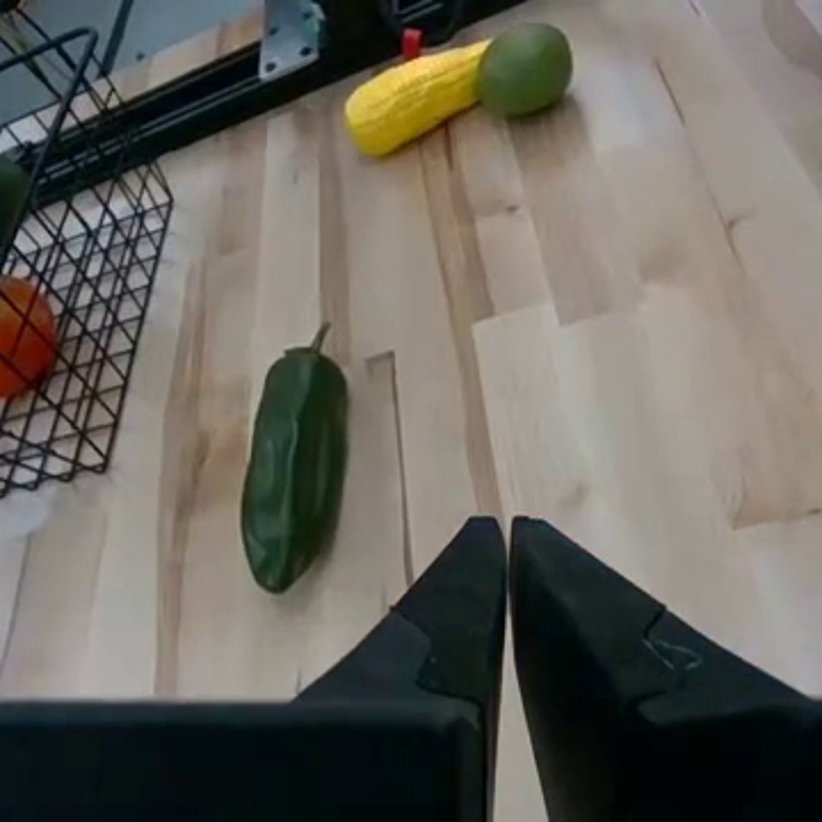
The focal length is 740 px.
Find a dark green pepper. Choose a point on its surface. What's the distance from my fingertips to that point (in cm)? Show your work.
Where the fingertips would meet: at (506, 547), depth ≈ 11.0 cm
Dark green pepper: at (297, 466), depth ≈ 33.9 cm
Forward = object depth - fingertip depth = 33.9 - 11.0 = 22.9 cm
Right of the fingertips ≈ -7.4 cm
Down from the fingertips ≈ 0.3 cm
Straight-line distance = sqrt(forward^2 + right^2 + down^2) = sqrt(22.9^2 + (-7.4)^2 + 0.3^2) = 24.1 cm
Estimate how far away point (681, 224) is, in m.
0.370
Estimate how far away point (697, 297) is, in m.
0.344
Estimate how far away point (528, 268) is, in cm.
39.2
